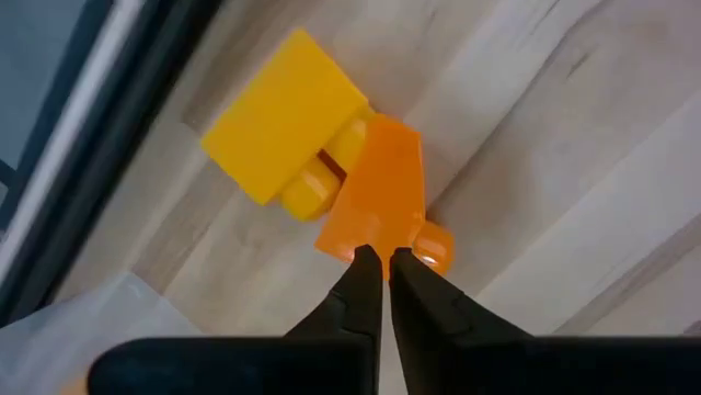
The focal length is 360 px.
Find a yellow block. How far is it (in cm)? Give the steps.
Position in the image: (300, 99)
Edges: (227, 172), (334, 64)
Apparent size = sqrt((334 - 227)^2 + (172 - 64)^2) = 152 px
Real size ≈ 6.2 cm
Distance from the camera = focal length * real size / apparent size = 360 * 6.2 / 152 = 14.7 cm
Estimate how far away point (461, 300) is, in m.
0.072
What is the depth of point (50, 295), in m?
0.218
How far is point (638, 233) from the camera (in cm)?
16.5
